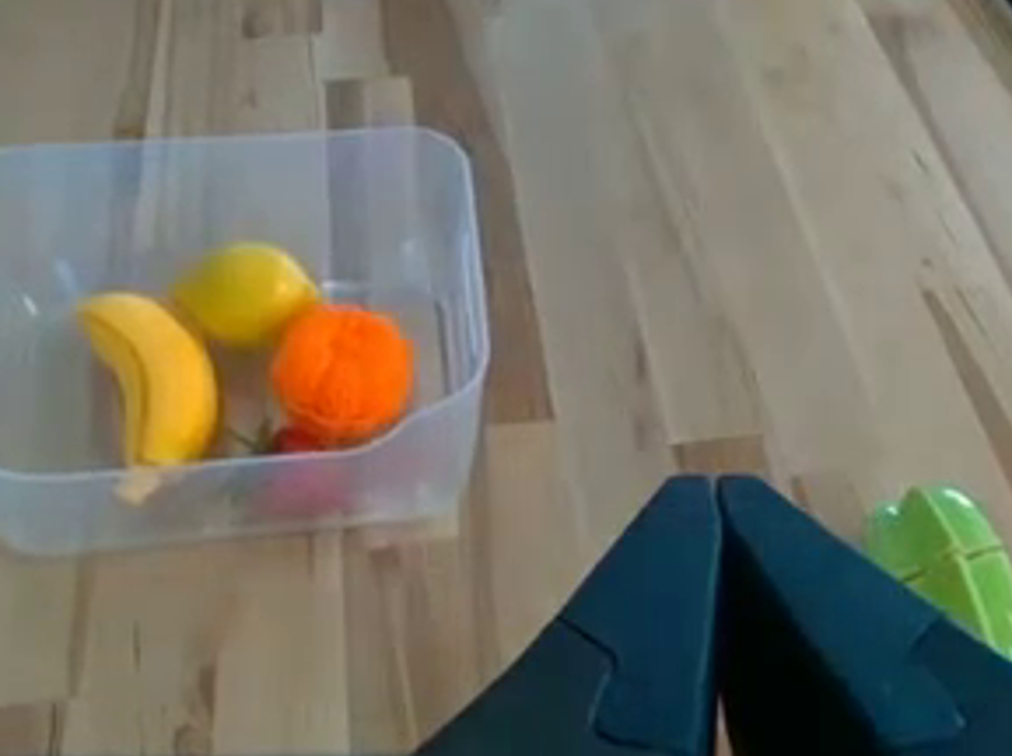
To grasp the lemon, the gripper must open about 0.04 m.
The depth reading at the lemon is 0.45 m.
